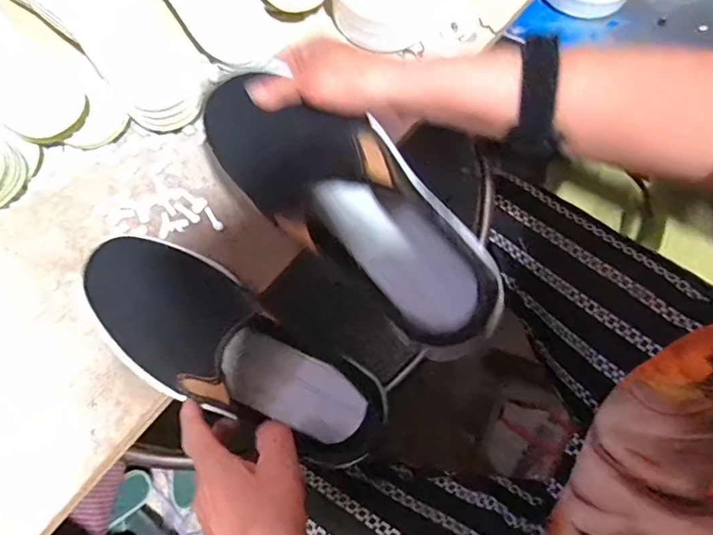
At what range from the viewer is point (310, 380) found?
39.0 cm

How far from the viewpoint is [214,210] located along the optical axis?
42.2 centimetres

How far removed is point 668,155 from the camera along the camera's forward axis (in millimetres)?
291

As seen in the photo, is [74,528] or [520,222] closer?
[520,222]

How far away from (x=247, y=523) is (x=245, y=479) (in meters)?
0.024

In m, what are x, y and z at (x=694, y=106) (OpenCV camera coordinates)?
(0.188, -0.091, 0.271)

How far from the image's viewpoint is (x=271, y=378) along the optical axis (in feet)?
1.269

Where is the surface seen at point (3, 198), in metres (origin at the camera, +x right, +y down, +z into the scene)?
(-0.297, -0.059, 0.403)

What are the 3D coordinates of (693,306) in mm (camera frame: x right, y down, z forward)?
(296, 33, 440)

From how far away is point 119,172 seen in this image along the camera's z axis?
0.429 meters

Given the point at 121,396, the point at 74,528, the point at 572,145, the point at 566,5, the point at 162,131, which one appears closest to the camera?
the point at 572,145

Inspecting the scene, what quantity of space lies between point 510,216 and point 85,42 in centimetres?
46.6

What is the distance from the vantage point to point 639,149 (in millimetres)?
297

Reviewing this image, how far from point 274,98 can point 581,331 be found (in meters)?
0.359

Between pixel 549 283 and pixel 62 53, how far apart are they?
52.2 centimetres

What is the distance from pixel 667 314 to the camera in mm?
444

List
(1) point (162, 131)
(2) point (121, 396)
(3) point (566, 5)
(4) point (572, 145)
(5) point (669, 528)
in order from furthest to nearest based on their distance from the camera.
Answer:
(3) point (566, 5) → (1) point (162, 131) → (2) point (121, 396) → (4) point (572, 145) → (5) point (669, 528)

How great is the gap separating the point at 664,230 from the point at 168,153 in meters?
0.810

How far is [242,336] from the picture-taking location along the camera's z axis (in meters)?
0.390

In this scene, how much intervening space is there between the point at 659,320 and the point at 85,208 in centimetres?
51.6

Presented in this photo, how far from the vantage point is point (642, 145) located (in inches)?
11.56

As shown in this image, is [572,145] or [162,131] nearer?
[572,145]

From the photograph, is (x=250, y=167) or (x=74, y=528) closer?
(x=250, y=167)
